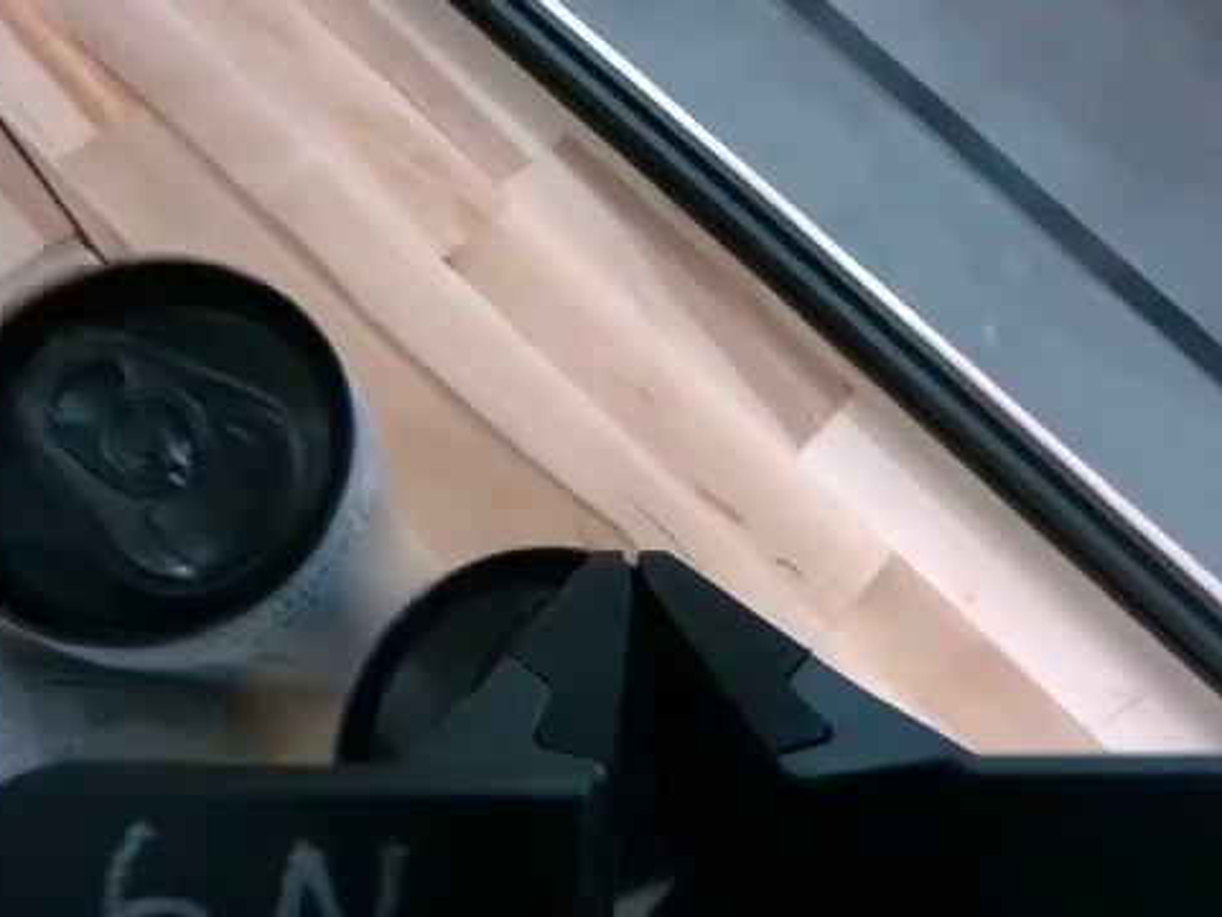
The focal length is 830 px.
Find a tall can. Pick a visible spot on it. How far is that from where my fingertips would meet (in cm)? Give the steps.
Where the fingertips would meet: pixel (649, 595), depth ≈ 10.9 cm
Tall can: pixel (169, 533), depth ≈ 10.6 cm
Forward = object depth − fingertip depth = 10.6 − 10.9 = -0.3 cm
Right of the fingertips ≈ -6.2 cm
Down from the fingertips ≈ -0.8 cm
Straight-line distance = √(forward² + right² + down²) = √((-0.3)² + (-6.2)² + (-0.8)²) = 6.3 cm
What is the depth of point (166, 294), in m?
0.114
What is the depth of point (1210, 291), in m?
1.521
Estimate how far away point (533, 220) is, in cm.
35.7
